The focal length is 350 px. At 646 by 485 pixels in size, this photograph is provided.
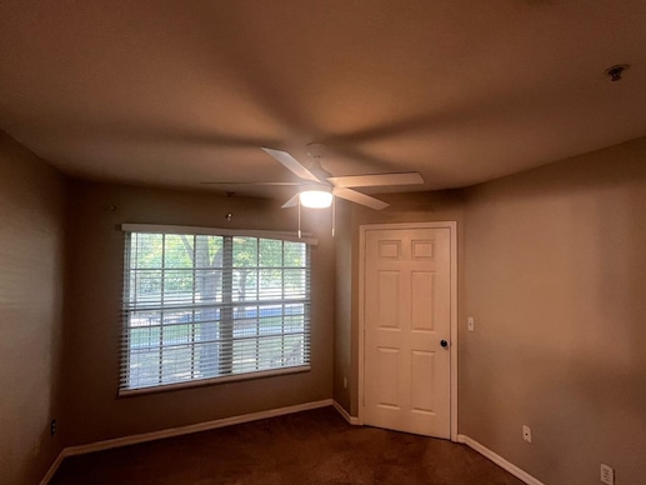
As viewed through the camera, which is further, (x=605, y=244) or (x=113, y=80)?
(x=605, y=244)

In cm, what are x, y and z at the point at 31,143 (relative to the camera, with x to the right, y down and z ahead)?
(-184, -63, 243)

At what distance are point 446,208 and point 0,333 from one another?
3493mm

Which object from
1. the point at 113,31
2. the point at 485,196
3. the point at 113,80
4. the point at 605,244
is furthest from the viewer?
the point at 485,196

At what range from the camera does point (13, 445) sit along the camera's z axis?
2359 mm

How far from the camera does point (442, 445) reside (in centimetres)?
321

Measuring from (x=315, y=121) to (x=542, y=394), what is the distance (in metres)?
2.55

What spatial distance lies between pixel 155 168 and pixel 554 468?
3.78 metres

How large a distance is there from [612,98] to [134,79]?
6.78ft

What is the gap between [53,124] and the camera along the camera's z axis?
208 centimetres

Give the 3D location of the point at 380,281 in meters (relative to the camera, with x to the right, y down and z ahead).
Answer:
(0.63, 0.43, 3.72)

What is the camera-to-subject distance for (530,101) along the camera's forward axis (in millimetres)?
1550

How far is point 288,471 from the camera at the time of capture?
2.90 metres

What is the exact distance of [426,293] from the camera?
138 inches

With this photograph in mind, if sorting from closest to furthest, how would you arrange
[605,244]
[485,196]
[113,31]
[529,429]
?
[113,31]
[605,244]
[529,429]
[485,196]

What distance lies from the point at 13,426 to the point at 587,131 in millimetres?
3940

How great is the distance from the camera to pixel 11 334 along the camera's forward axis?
238cm

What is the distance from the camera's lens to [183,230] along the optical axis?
3.71 meters

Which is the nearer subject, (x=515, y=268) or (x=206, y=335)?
(x=515, y=268)

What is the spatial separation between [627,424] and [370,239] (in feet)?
8.29

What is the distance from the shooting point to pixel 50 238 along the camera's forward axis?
3.00m

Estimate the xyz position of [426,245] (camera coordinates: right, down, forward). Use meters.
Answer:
(1.08, 0.04, 3.52)
